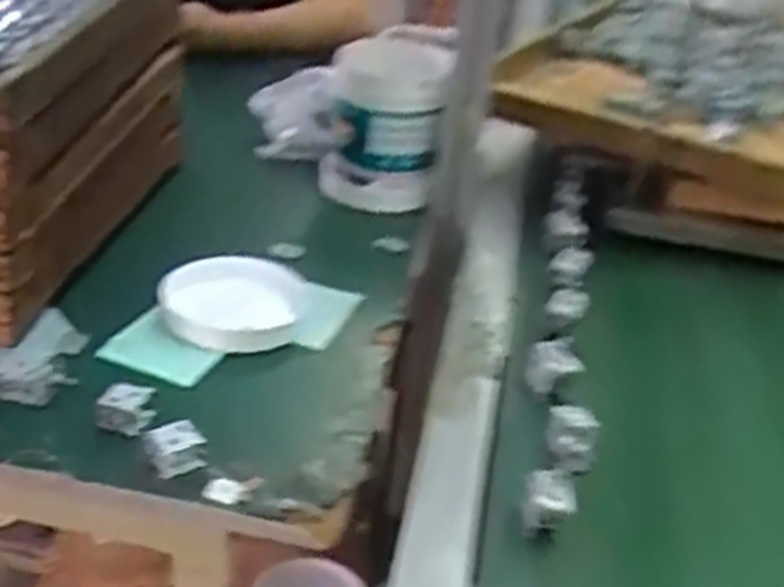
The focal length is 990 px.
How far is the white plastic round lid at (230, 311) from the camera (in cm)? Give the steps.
Edge pixels: (158, 304), (304, 304)
Physical span ≈ 12.5 cm
Span in the image = 304 - 158 = 146 px
Depth = focal length * physical span / span in the image = 990 * 12.5 / 146 = 84.8 cm
